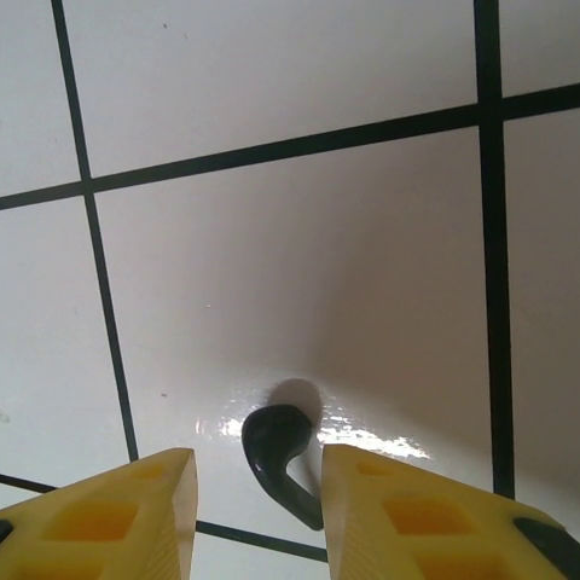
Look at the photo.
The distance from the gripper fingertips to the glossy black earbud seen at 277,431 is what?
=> 1.8 cm
